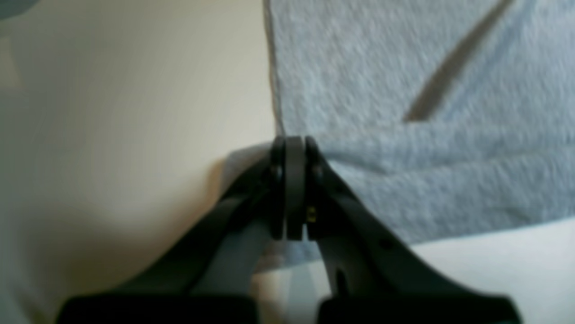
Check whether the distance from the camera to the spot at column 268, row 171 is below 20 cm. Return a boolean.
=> true
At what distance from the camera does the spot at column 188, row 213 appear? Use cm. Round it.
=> 16 cm
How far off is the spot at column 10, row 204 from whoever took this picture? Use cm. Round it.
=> 19 cm
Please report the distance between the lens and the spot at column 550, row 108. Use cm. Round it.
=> 13 cm
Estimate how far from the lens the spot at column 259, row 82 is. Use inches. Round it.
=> 7 in
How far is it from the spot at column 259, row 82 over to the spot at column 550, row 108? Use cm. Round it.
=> 17 cm
